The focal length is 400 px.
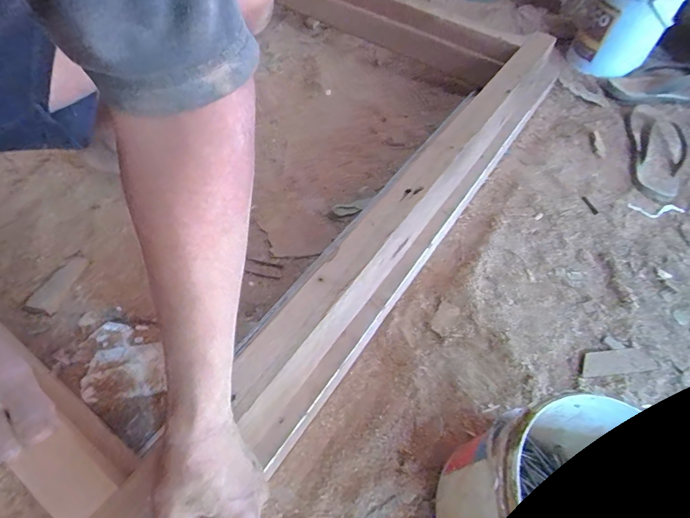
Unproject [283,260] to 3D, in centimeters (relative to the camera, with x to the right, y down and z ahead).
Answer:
(-9.3, 0.2, 60.4)

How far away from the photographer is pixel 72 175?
2.304 ft

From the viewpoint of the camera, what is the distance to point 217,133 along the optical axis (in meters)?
0.222

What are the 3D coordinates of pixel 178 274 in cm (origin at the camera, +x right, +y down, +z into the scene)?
(-10.4, 1.0, 24.8)

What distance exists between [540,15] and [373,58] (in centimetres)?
44.4

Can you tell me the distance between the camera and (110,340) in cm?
53.3

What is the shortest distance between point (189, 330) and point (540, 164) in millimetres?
769

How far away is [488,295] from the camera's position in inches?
23.81

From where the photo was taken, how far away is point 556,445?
0.453 meters

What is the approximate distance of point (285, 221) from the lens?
25.40 inches

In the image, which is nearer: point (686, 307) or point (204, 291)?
point (204, 291)

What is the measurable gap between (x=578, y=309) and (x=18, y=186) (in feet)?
3.092

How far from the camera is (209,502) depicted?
0.282 m

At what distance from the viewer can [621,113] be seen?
0.898 m

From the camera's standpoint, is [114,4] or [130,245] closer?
[114,4]

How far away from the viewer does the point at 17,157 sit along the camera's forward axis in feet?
2.329

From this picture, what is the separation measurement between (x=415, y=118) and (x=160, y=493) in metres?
0.862

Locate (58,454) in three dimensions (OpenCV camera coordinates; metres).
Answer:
(-0.247, 0.169, 0.343)

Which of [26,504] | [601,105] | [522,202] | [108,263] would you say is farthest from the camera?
[601,105]

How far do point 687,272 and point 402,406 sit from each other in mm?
561

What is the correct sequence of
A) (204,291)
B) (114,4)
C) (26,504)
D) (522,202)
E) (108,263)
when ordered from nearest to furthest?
(114,4) → (204,291) → (26,504) → (108,263) → (522,202)

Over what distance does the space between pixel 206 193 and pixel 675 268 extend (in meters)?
0.792

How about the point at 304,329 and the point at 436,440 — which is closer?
the point at 304,329
